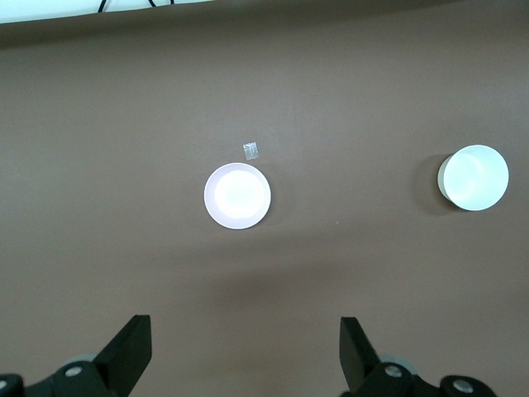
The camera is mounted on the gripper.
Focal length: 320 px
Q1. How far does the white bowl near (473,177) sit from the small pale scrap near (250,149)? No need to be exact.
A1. 43 centimetres or so.

